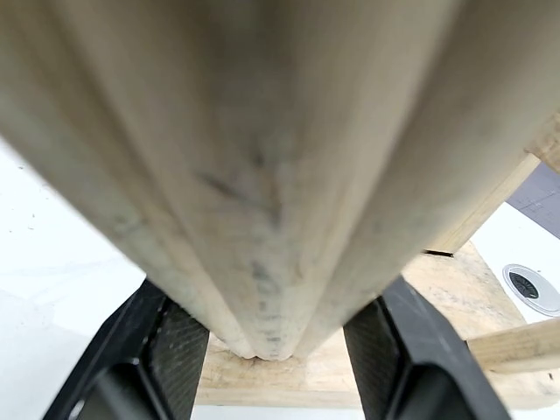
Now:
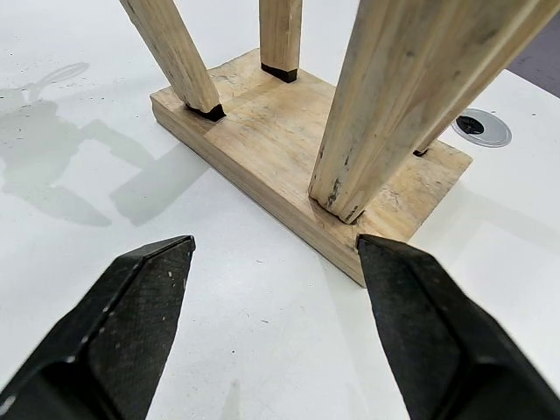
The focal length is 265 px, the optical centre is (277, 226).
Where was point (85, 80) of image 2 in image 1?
hidden
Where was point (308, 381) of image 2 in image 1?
out of view
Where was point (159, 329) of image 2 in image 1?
on the gripper
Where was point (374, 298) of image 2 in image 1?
on the gripper
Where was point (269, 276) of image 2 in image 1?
out of view
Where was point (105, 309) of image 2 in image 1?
on the gripper
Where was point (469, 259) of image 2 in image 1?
out of view
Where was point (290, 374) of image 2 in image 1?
out of view
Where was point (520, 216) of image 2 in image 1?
out of view
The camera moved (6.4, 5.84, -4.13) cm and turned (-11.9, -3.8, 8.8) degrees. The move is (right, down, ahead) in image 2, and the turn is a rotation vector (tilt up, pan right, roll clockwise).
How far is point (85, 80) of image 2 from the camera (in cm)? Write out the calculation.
Match in image 1: hidden, so can't triangulate
Depth ~ 28.5 cm
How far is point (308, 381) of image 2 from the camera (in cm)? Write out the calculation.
Match in image 1: out of view, so can't triangulate
Depth ~ 14.6 cm
